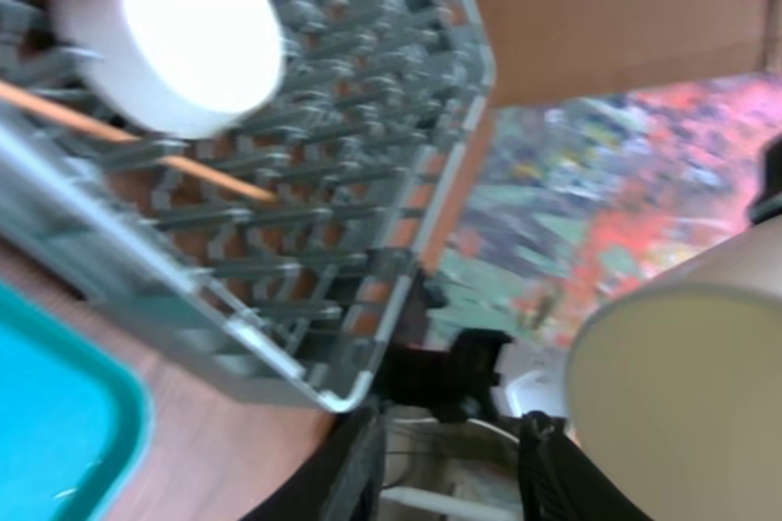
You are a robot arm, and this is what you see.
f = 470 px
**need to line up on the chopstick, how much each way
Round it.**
Left: 21 cm; up: 4 cm.

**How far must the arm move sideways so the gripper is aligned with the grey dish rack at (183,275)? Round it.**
Left: 14 cm.

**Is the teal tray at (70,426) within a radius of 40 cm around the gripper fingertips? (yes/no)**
Yes.

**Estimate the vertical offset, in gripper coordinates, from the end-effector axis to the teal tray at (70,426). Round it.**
Down: 14 cm.

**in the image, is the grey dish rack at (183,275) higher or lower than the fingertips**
Higher.

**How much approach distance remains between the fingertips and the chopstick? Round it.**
About 17 cm.

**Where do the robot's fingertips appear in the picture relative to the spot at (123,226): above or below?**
Below.

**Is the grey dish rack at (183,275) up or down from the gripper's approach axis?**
Down.

